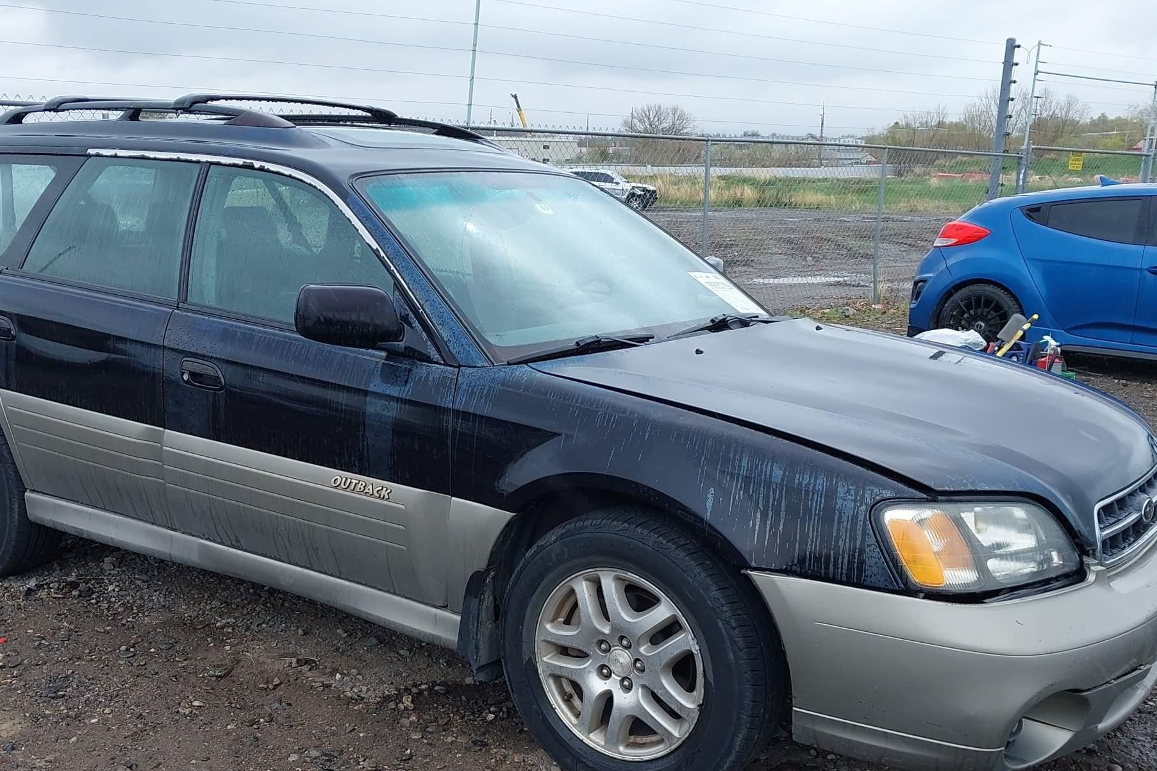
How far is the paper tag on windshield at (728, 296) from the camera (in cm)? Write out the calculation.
Edge pixels: (689, 273), (766, 312)
True size ~ 30.8 cm
Size in the image = sqrt((766 - 689)**2 + (312 - 273)**2) = 86 px
Focal length ~ 1240 px
Distance from the camera = focal length * true size / size in the image = 1240 * 30.8 / 86 = 444.1 cm
